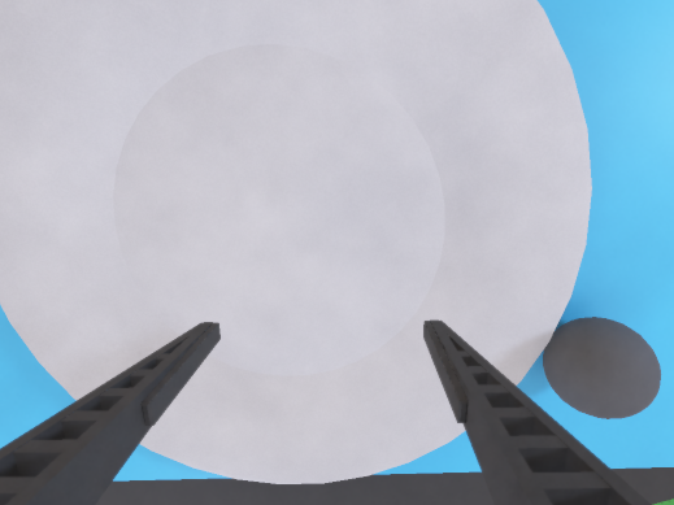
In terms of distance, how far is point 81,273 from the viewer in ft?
0.57

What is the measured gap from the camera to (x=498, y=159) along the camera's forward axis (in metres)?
0.14

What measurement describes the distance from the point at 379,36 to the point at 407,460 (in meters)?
0.19

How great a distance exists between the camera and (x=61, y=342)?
0.18 metres

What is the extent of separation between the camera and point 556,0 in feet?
0.45

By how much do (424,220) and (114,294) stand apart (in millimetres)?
151

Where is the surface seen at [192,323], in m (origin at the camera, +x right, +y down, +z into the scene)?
(-0.071, 0.036, 0.180)

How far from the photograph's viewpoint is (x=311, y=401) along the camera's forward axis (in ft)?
0.59

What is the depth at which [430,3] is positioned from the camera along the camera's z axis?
13.1 cm

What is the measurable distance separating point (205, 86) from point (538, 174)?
14.2cm

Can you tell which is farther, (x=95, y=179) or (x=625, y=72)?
(x=95, y=179)

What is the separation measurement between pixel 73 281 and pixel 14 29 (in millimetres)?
102

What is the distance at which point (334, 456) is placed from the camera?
180 millimetres

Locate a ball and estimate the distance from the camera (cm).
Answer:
[601,368], 13.2 cm

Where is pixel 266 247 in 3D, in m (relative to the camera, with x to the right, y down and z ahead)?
(-0.032, -0.002, 0.168)

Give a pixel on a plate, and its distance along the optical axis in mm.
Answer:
[275,186], 161 mm

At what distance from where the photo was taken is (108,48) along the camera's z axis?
0.483ft
